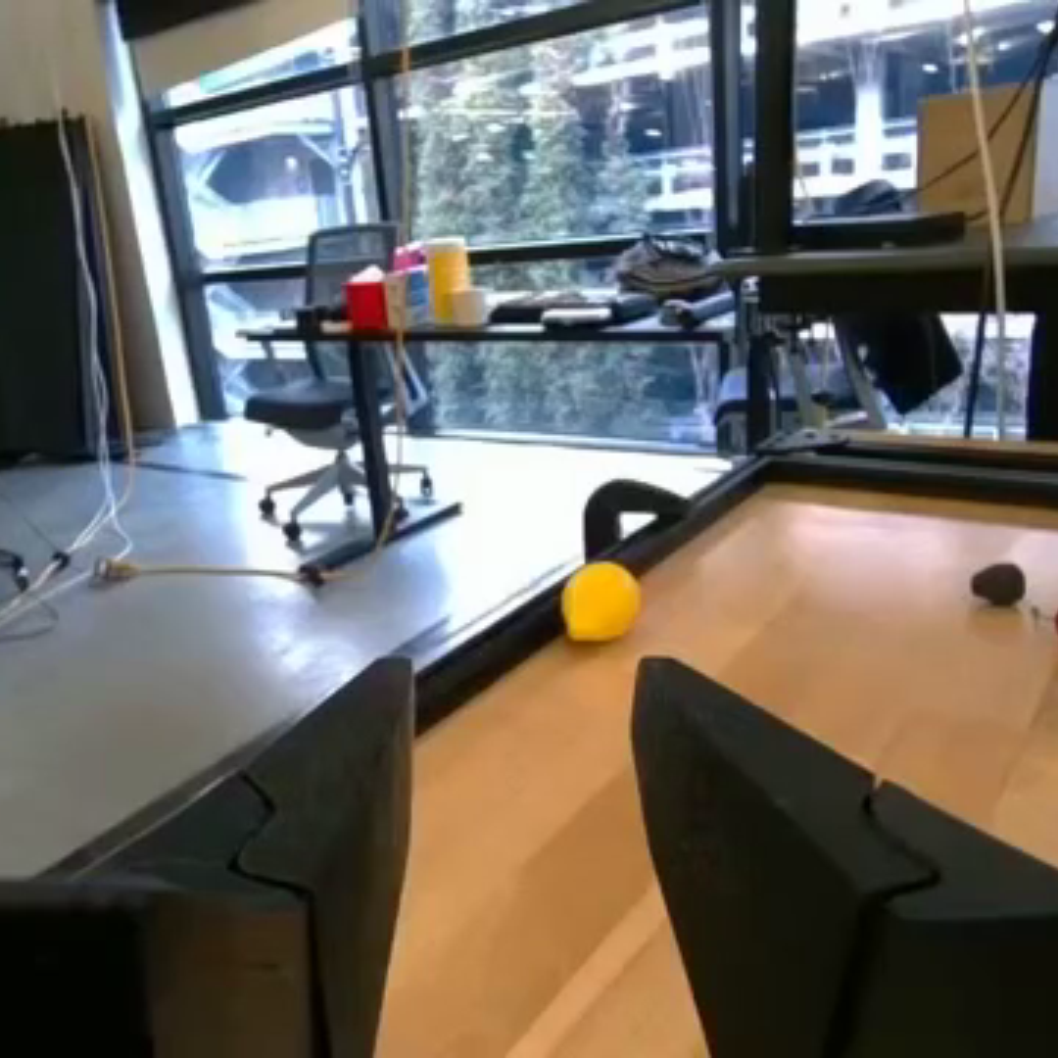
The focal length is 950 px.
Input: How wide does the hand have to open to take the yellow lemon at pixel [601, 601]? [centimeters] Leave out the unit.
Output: 4.3
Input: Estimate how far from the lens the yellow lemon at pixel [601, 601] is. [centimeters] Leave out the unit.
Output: 52.0
